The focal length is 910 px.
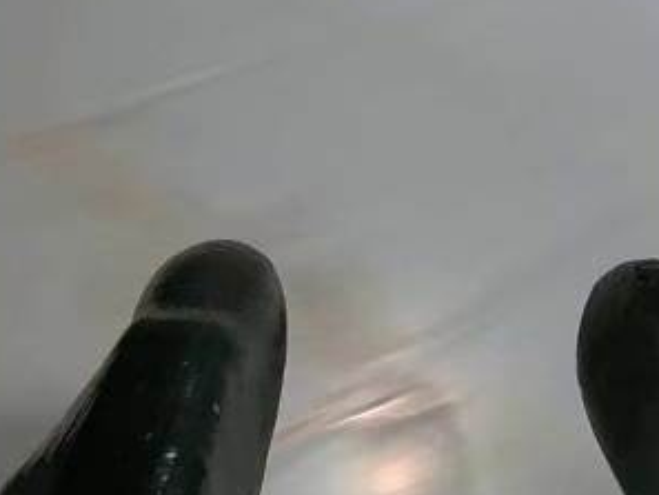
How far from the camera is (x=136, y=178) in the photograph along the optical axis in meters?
0.21

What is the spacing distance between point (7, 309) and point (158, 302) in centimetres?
10.2

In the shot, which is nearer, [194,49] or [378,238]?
[378,238]

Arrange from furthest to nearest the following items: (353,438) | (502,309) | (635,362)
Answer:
1. (502,309)
2. (353,438)
3. (635,362)

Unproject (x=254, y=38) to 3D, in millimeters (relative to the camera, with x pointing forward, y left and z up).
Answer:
(274, 23, 64)

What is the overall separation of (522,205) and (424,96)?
0.05 m

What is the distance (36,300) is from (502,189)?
11.7 centimetres

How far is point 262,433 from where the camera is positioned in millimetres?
88

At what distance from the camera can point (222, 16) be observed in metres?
0.28

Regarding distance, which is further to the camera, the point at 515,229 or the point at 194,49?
the point at 194,49

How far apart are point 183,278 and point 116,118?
0.15 meters

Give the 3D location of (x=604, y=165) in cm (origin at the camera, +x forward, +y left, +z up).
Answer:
(24.6, -7.7, 2.3)

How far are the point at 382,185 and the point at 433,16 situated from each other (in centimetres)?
10.9

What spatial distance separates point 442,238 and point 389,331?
0.04 m

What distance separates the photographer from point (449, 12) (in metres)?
0.31

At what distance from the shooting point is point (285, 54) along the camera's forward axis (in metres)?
0.27

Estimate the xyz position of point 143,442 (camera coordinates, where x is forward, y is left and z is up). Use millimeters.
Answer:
(64, 13, -14)

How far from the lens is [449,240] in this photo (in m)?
0.21

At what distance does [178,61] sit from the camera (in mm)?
256

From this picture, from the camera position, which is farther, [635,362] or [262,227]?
[262,227]

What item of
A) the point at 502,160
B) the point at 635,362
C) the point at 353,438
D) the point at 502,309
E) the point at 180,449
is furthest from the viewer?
the point at 502,160

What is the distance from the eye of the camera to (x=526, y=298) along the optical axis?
7.78 inches

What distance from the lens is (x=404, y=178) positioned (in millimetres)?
227
